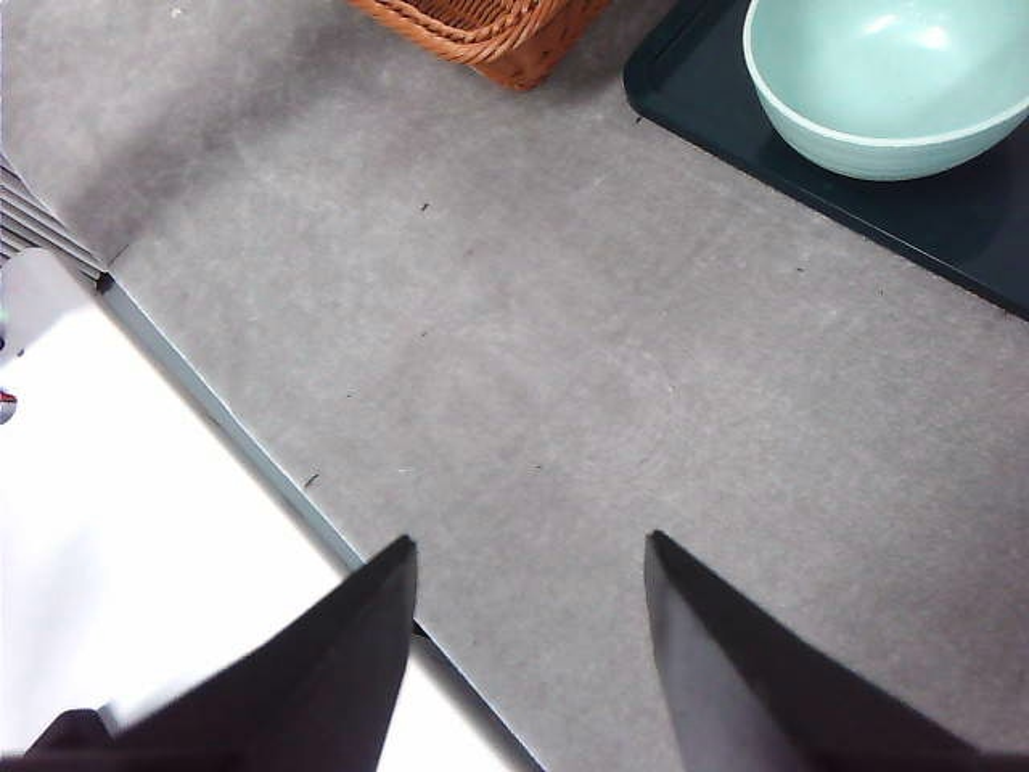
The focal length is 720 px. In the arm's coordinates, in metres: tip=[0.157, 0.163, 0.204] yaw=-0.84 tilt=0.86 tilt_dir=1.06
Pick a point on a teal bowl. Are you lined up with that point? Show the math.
Teal bowl: pixel (885, 89)
Where the gripper would land if lowered straight down: (688, 649)
Error right in the picture ≈ 0.109 m
Error up in the picture ≈ 0.240 m
Picture right, in the arm's axes = (cos(yaw), sin(yaw)) = (cos(-0.84), sin(-0.84)) = (0.667, -0.745)
Picture up, in the arm's axes = (-sin(yaw), cos(yaw)) = (0.745, 0.667)
Move = error right · picture right + error up · picture up = 0.109 · (0.667, -0.745) + 0.240 · (0.745, 0.667) = (0.252, 0.079) m
Goal = tip + move = (0.157, 0.163) + (0.252, 0.079) = (0.409, 0.242) m
Distance to move = √(0.252² + 0.079²) = 0.264 m
Lined up (within 0.02 m)? 0.264 ≥ 0.02, so no
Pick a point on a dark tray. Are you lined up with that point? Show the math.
Dark tray: pixel (959, 221)
Where the gripper would land if lowered straight down: (688, 649)
Error right in the picture ≈ 0.125 m
Error up in the picture ≈ 0.166 m
Picture right, in the arm's axes = (cos(yaw), sin(yaw)) = (cos(-0.84), sin(-0.84)) = (0.667, -0.745)
Picture up, in the arm's axes = (-sin(yaw), cos(yaw)) = (0.745, 0.667)
Move = error right · picture right + error up · picture up = 0.125 · (0.667, -0.745) + 0.166 · (0.745, 0.667) = (0.207, 0.018) m
Goal = tip + move = (0.157, 0.163) + (0.207, 0.018) = (0.364, 0.181) m
Distance to move = √(0.207² + 0.018²) = 0.208 m
Lined up (within 0.02 m)? 0.208 ≥ 0.02, so no
